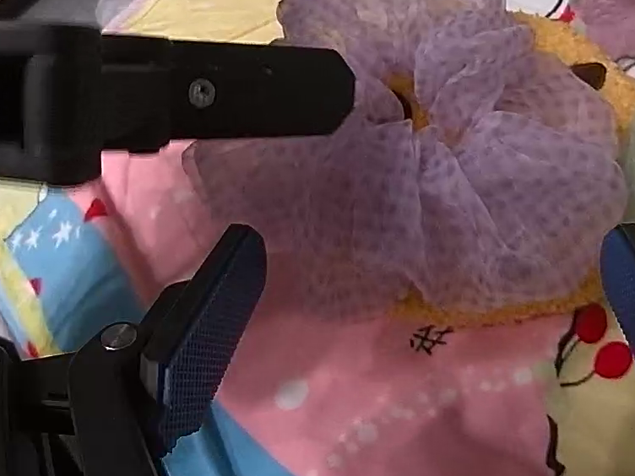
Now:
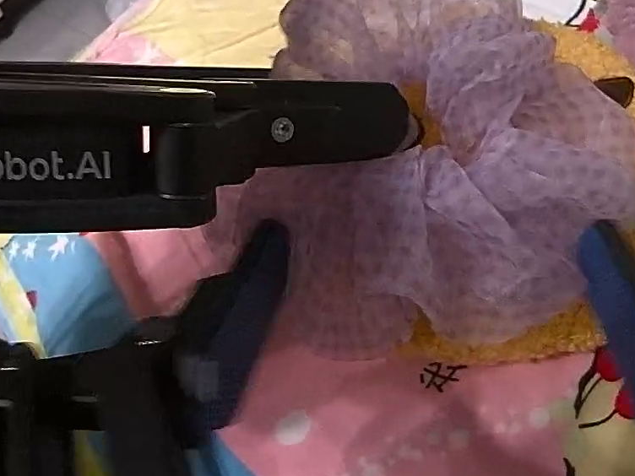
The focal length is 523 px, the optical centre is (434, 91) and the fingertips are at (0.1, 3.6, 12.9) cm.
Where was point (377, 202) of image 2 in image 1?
[375, 182]
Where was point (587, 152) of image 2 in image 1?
[568, 135]
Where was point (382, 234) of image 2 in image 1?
[378, 212]
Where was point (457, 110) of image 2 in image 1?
[443, 101]
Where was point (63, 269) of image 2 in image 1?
[67, 255]
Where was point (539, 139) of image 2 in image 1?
[522, 120]
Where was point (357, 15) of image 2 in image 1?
[350, 8]
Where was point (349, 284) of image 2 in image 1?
[345, 258]
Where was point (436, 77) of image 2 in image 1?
[423, 69]
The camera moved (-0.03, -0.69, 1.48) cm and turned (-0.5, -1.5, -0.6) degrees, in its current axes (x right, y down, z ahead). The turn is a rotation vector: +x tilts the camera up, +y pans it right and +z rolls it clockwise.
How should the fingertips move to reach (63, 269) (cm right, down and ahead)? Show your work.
Match in image 1: (67, 255)
Lens distortion: too large to triangulate
Estimated depth ≈ 18.1 cm
Right of the camera ≈ -16.7 cm
Down from the camera ≈ 8.0 cm
From the fingertips = (right, down, depth) − fingertips = (-16.7, 8.0, 18.1) − (0.1, 3.6, 12.9) = (-16.8, 4.4, 5.2) cm
Between the fingers? no
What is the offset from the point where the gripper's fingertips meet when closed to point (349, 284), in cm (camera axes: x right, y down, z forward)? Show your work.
Match in image 1: (345, 258)
Lens distortion: too large to triangulate
Estimated depth ≈ 12.4 cm
Right of the camera ≈ -2.2 cm
Down from the camera ≈ 4.9 cm
From the fingertips = (right, down, depth) − fingertips = (-2.2, 4.9, 12.4) − (0.1, 3.6, 12.9) = (-2.3, 1.3, -0.5) cm
Between the fingers? maybe
